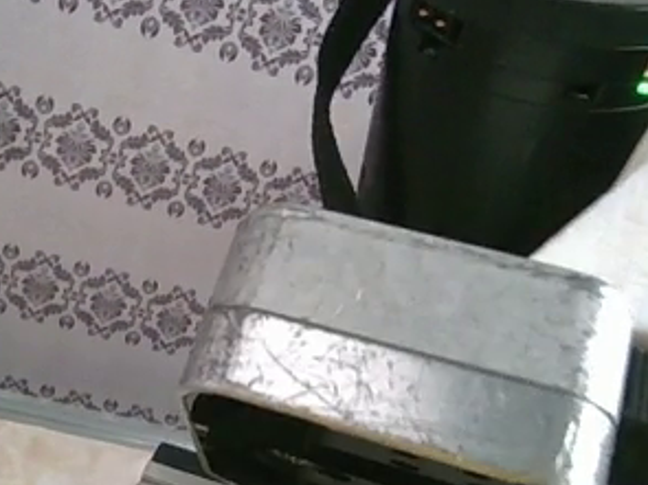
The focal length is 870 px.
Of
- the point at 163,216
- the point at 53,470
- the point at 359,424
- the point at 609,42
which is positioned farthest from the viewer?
the point at 163,216

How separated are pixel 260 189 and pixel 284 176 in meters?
0.02

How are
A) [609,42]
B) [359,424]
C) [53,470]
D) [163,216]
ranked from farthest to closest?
[163,216]
[53,470]
[609,42]
[359,424]

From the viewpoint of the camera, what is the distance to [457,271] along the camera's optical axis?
8.9 cm

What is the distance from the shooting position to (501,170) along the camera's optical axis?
0.539 feet

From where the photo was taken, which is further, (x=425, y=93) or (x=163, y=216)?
(x=163, y=216)

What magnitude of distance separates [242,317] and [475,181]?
0.09m

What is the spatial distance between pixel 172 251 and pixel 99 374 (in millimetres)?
143

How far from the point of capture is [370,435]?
82mm

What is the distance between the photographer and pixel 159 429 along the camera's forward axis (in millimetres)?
785

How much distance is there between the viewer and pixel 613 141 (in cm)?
16.1

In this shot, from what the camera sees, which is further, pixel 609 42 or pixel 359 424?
pixel 609 42

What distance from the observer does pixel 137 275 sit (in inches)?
28.44

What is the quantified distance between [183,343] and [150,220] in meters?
0.12

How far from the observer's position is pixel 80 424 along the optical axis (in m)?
0.72

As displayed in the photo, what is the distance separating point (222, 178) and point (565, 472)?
62.6 centimetres

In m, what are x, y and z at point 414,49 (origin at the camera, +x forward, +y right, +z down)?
(0.166, 0.016, -0.035)

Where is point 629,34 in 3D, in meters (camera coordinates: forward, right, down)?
(0.151, 0.048, -0.033)

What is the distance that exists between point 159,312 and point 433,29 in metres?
0.61

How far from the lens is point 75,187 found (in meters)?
0.68

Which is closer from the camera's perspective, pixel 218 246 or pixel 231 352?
pixel 231 352

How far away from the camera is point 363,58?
25.60 inches

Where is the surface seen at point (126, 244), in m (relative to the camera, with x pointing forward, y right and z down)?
(0.707, -0.164, 0.002)
